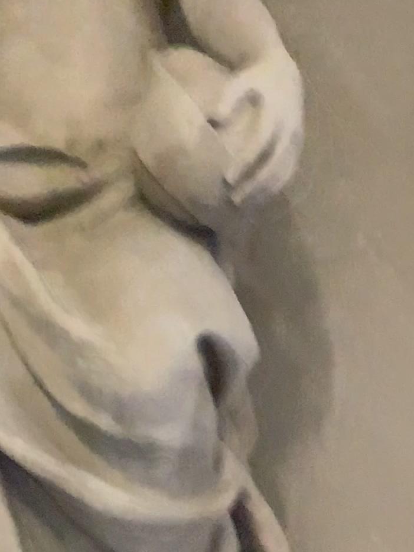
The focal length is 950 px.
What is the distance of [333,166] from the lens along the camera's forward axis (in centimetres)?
304

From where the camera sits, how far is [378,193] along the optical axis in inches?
116

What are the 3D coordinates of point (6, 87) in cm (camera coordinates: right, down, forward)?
(-51, -47, 248)

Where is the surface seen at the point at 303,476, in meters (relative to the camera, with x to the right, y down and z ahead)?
(0.29, 0.62, 2.86)

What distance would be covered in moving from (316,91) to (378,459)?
1199mm

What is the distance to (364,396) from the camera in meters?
2.83

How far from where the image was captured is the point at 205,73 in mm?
2028

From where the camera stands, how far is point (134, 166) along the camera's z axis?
205 cm

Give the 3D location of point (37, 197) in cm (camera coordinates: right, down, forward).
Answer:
(-38, -17, 215)

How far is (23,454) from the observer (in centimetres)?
177

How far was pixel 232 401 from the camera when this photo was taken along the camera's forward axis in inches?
92.3

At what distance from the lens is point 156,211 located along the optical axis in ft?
6.99

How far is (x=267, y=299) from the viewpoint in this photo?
3.03m
